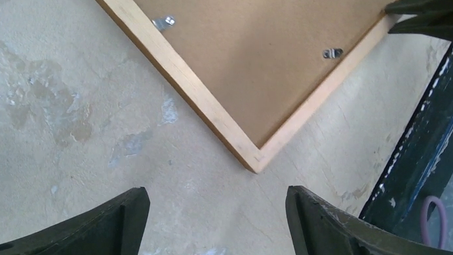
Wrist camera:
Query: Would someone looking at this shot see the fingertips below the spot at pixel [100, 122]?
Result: Yes.
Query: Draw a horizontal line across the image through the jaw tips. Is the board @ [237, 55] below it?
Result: No.
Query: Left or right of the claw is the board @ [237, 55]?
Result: Right!
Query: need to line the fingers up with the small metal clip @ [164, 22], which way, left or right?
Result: Left, that's it.
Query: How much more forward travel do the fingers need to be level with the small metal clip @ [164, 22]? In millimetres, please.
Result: Estimated 123 mm.
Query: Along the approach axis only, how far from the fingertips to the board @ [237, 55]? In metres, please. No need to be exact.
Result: 0.12 m in the pointing direction.
